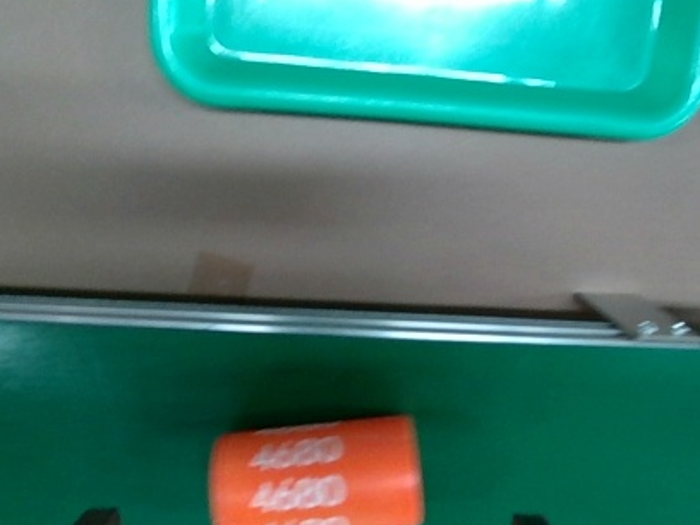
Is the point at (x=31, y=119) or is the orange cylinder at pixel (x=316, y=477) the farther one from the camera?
The point at (x=31, y=119) is farther.
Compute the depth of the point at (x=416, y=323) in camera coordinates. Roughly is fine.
It's about 29cm away.
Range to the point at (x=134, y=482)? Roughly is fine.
30cm from the camera.
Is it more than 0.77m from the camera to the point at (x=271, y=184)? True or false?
false
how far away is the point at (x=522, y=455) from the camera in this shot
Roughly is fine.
The camera is 30cm from the point at (x=522, y=455).
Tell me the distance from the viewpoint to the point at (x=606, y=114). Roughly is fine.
I'd say 31cm.
